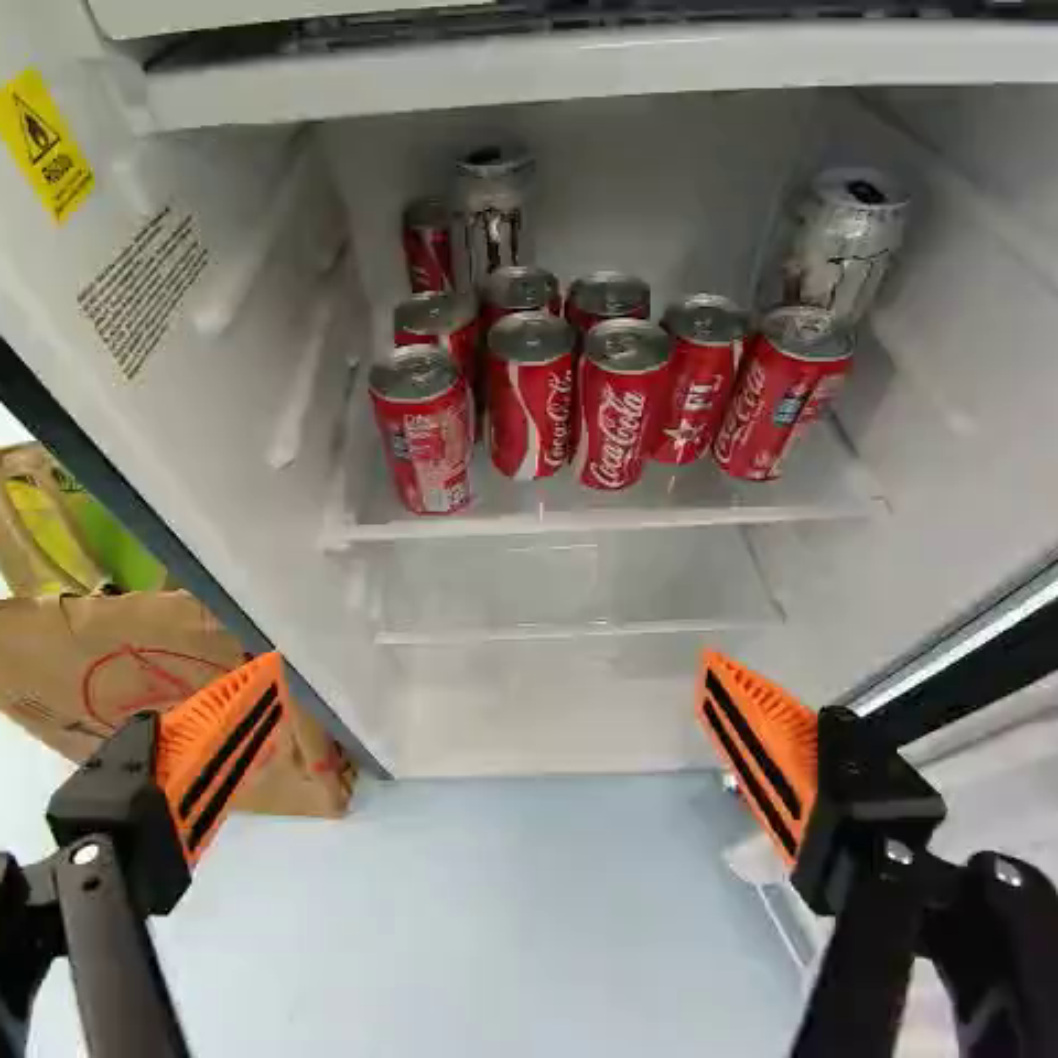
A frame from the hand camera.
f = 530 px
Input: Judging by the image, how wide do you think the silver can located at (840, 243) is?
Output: around 63 millimetres
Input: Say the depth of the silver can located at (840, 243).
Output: around 300 millimetres
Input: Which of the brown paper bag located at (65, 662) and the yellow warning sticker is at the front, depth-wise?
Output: the yellow warning sticker
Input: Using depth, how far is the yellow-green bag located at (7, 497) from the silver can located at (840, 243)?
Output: around 881 millimetres
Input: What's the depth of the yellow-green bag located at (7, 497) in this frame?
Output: around 647 millimetres
